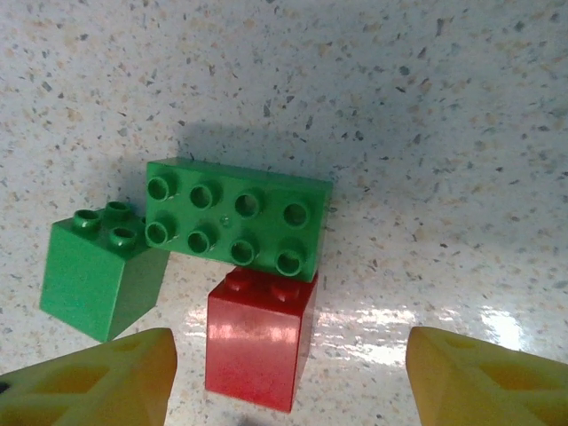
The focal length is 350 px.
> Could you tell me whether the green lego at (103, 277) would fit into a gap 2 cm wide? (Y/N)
N
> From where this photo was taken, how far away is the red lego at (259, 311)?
10.9 cm
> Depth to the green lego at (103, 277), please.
12.1 cm
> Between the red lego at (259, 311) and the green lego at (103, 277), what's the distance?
5.8 cm
